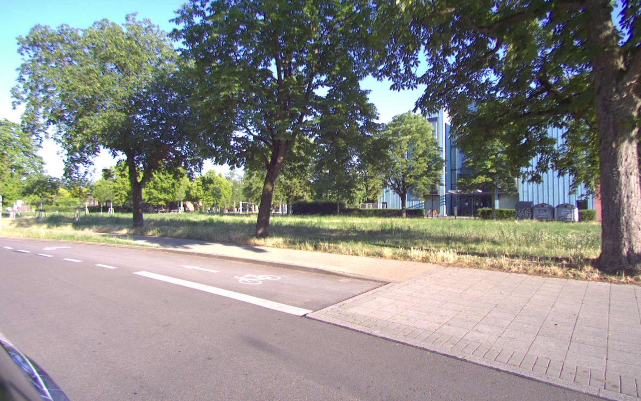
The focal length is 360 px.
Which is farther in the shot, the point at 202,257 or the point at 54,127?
the point at 54,127

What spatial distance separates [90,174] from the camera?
26212mm

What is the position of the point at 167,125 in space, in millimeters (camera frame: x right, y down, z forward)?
(-7568, -3608, 17799)

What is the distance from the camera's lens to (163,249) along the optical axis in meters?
11.5

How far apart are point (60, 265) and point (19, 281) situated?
1.87 m

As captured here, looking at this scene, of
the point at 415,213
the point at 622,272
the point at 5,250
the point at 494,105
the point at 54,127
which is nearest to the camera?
the point at 622,272

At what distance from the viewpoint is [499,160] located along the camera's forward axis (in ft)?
96.1

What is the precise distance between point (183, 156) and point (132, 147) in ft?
14.1

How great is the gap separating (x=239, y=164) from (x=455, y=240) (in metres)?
8.17

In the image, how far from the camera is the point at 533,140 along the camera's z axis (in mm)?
12258

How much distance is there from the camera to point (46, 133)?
16667mm

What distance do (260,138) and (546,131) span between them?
34.9 feet

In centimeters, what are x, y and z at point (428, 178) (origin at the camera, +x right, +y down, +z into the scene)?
(1015, -197, 3383)

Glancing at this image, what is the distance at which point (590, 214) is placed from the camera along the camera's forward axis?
3157 centimetres

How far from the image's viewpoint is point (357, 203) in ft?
168

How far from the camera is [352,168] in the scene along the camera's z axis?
1527 centimetres

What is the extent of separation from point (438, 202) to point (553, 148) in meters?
37.4

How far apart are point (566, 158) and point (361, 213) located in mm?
34880

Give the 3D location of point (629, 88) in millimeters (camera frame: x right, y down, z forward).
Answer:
(5473, -1926, 6318)

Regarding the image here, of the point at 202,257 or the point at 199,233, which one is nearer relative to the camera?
the point at 202,257

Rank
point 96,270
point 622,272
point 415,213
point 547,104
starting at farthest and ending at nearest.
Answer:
point 415,213 > point 547,104 > point 96,270 > point 622,272

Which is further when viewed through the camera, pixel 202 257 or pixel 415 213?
pixel 415 213

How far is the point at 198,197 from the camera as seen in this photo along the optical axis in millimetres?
75424
